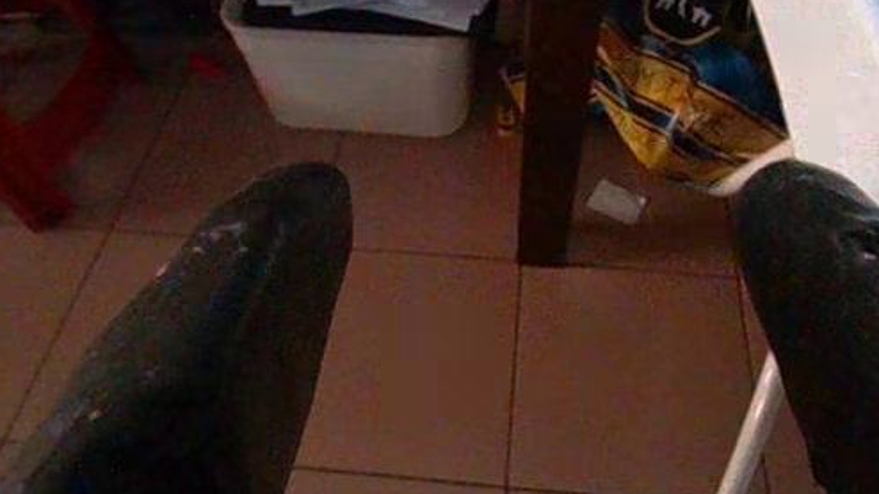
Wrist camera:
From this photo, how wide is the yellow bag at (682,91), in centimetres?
Roughly 16.6 centimetres.
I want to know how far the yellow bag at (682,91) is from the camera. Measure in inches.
That's 32.7 inches.
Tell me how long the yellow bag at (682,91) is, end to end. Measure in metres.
About 0.241 metres.
